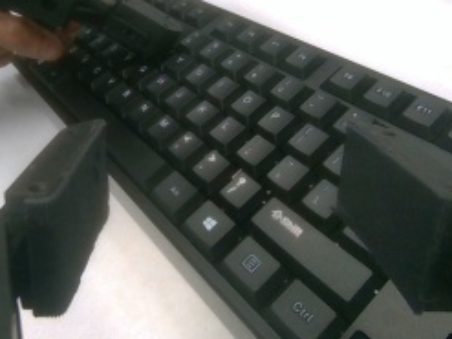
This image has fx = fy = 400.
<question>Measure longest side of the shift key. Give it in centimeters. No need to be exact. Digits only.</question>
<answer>4</answer>
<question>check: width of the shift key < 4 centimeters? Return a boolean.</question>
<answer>true</answer>
